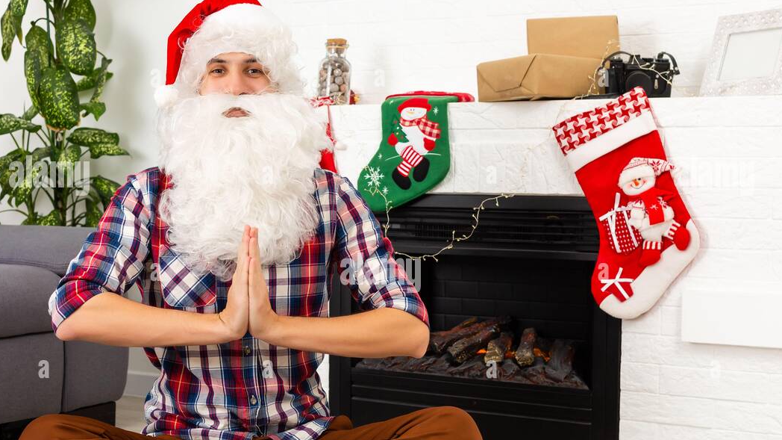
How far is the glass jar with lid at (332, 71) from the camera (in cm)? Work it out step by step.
Edge pixels: (334, 38), (333, 104)
Real span ≈ 20.0 cm
Apparent span = √((334 − 333)² + (104 − 38)²) = 66 px
Focal length ≈ 1050 px
Depth = focal length × real span / apparent span = 1050 × 20.0 / 66 = 318.2 cm
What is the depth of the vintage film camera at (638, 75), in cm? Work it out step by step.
Edge pixels: (597, 71), (678, 73)
Real span ≈ 21.1 cm
Apparent span = √((678 − 597)² + (73 − 71)²) = 81 px
Depth = focal length × real span / apparent span = 1050 × 21.1 / 81 = 273.5 cm
